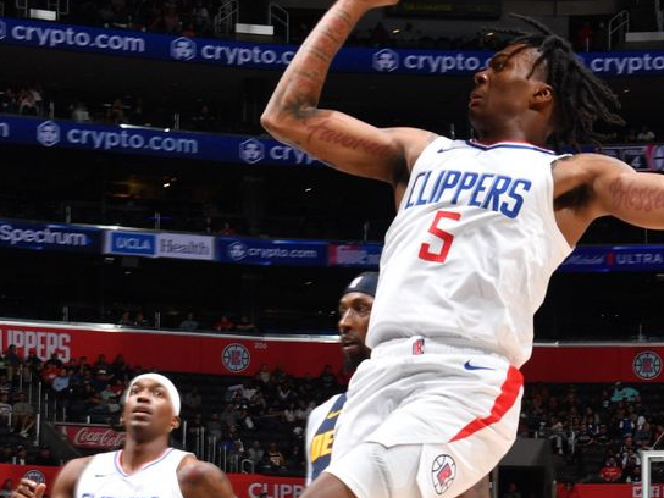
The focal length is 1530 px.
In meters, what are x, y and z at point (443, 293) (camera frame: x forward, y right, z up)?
(4.39, 0.32, -0.13)

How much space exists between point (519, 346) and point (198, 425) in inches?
1070

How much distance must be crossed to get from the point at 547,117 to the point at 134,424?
9.65ft

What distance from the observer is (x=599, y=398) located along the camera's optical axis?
34.5 metres

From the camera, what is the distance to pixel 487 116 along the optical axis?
4.79 metres

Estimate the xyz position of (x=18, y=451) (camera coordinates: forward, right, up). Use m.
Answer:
(28.38, -5.77, -3.72)

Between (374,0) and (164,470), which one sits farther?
(164,470)

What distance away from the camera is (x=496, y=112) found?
4.80 m

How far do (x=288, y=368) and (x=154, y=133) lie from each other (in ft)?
20.6

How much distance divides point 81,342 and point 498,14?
539 inches

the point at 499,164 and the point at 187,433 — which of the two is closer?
the point at 499,164

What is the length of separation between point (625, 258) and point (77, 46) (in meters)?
13.5

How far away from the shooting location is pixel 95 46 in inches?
1390

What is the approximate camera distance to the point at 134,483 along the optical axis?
6832 millimetres

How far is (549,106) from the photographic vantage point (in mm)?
4847

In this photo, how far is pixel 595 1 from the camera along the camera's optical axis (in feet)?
129

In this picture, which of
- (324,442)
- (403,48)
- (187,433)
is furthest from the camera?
(403,48)

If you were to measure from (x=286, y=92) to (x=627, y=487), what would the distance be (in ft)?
84.1

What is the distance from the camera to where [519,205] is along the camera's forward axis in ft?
14.7

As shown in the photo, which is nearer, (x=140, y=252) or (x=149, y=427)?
(x=149, y=427)

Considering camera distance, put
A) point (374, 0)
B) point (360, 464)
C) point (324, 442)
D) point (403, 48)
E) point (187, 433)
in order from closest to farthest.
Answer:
point (360, 464), point (374, 0), point (324, 442), point (187, 433), point (403, 48)

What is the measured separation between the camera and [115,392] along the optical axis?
3194 centimetres

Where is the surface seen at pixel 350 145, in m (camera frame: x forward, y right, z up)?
(4.81, 0.06, 0.32)
